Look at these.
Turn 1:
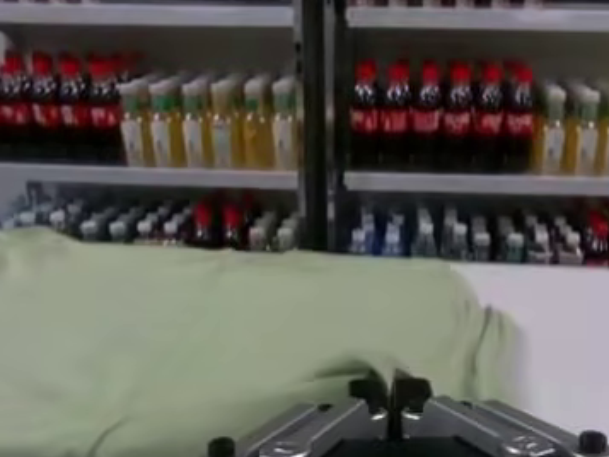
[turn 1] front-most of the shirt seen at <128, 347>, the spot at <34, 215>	the shirt seen at <128, 347>
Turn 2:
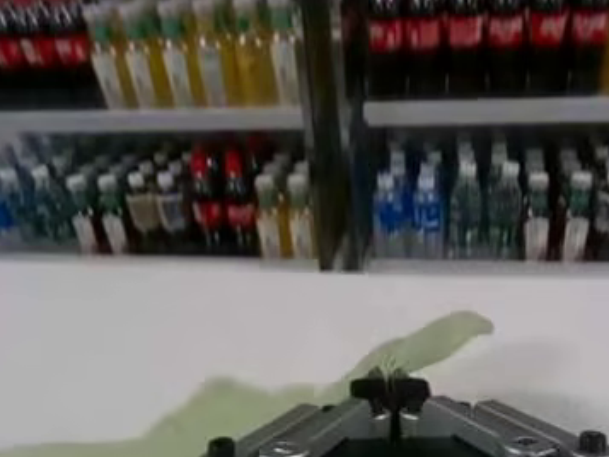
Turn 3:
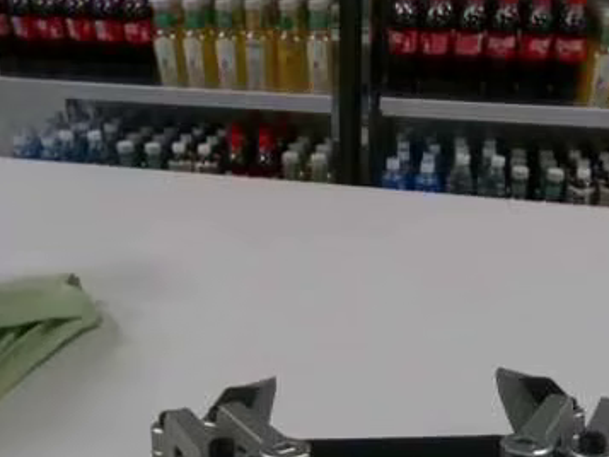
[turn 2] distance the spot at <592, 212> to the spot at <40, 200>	1.2 m
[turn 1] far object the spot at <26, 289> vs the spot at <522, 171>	the spot at <522, 171>
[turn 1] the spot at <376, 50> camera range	1.5 m
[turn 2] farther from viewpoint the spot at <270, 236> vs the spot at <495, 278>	the spot at <270, 236>
